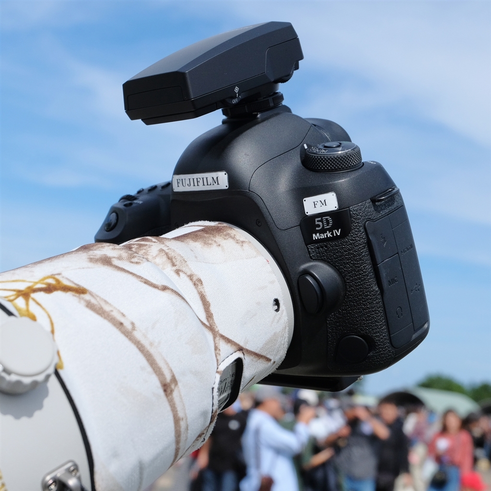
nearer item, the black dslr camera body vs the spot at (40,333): spot at (40,333)
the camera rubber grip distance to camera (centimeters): 41.5
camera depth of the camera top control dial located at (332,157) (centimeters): 41.7
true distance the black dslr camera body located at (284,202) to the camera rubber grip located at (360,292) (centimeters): 4.8
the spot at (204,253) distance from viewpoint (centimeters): 37.6
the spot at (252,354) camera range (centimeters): 37.8
